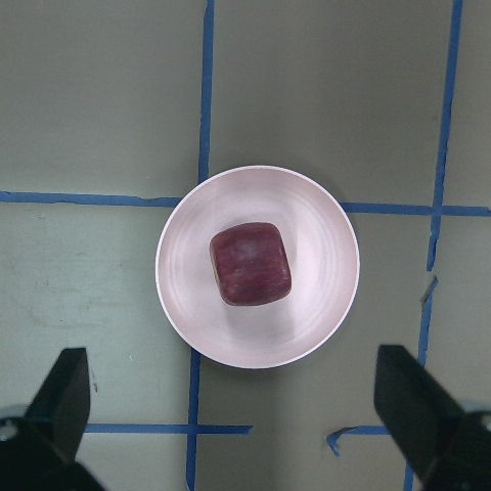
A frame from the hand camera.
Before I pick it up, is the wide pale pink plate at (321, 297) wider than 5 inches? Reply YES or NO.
YES
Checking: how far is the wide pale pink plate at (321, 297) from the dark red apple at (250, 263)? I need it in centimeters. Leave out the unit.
11.9
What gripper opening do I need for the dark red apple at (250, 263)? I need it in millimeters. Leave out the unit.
61
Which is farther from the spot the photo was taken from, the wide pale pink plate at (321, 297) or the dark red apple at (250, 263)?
wide pale pink plate
